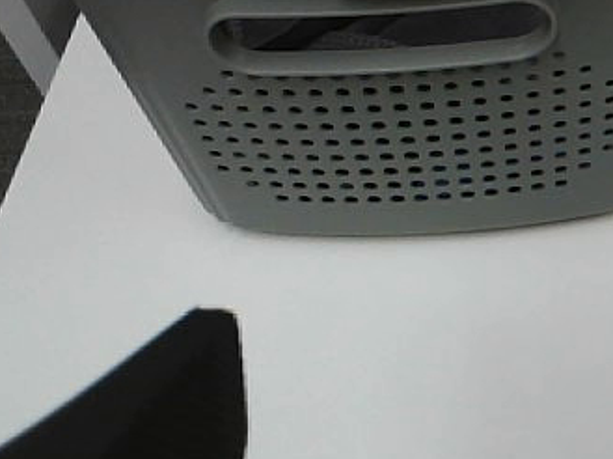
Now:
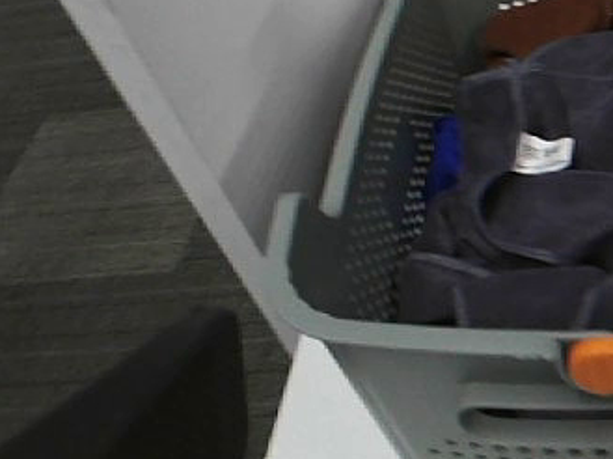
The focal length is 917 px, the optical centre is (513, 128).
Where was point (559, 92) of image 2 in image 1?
out of view
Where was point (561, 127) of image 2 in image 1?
out of view
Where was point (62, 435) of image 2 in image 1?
on the gripper
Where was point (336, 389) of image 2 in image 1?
[100, 108]
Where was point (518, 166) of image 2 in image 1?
out of view
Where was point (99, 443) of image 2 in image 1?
on the gripper
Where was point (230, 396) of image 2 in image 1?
on the gripper
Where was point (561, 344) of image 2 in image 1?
out of view
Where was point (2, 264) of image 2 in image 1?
out of view
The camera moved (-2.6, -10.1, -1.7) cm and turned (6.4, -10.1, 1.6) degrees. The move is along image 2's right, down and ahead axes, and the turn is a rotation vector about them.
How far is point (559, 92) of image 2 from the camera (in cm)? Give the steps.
Match in image 1: out of view, so can't triangulate
Depth by eye ≈ 54.9 cm
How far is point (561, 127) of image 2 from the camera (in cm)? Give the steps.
Match in image 1: out of view, so can't triangulate
Depth by eye ≈ 51.9 cm
